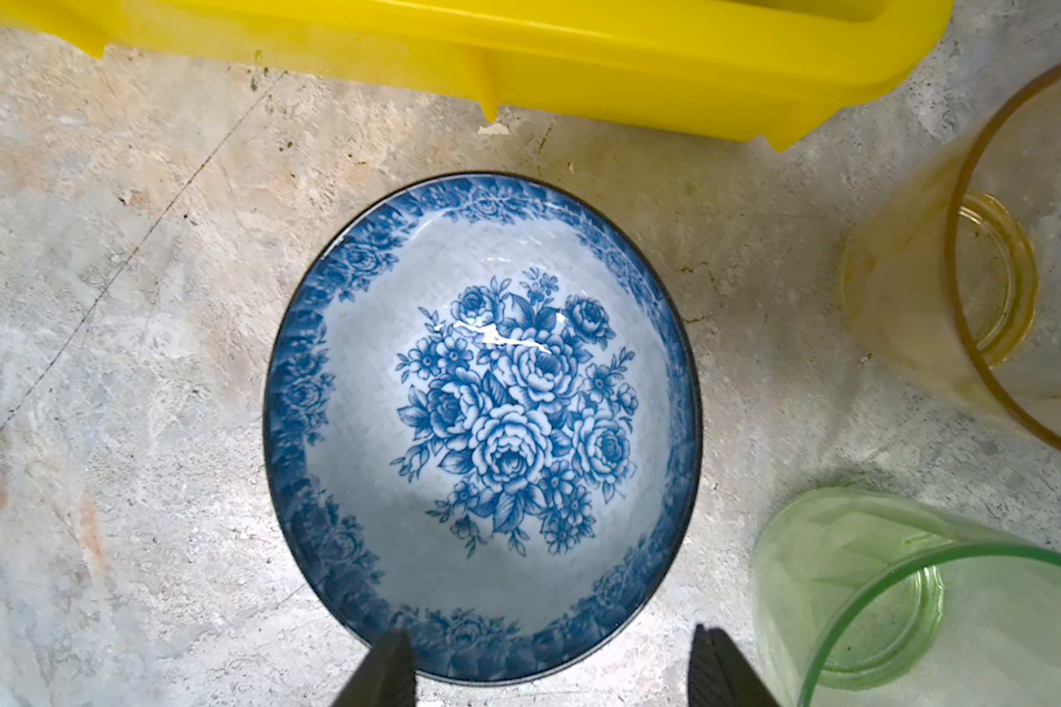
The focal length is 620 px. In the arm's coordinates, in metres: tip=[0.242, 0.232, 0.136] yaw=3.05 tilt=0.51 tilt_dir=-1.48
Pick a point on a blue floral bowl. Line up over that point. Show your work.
Blue floral bowl: pixel (481, 425)
Going straight down, the gripper lands at: (572, 505)
Gap right in the image ~ -0.029 m
Gap up in the image ~ 0.019 m
Image right, in the arm's axes = (cos(yaw), sin(yaw)) = (cos(3.05), sin(3.05)) = (-0.996, 0.091)
Image up, in the arm's axes = (-sin(yaw), cos(yaw)) = (-0.091, -0.996)
Move = gap right * image right + gap up * image up = -0.029 * (-0.996, 0.091) + 0.019 * (-0.091, -0.996) = (0.027, -0.022) m
Target = tip + move = (0.242, 0.232) + (0.027, -0.022) = (0.269, 0.210) m
Distance to move = sqrt(0.027**2 + (-0.022)**2) = 0.035 m
Already lined up (within 0.02 m)? 0.035 >= 0.02, so no
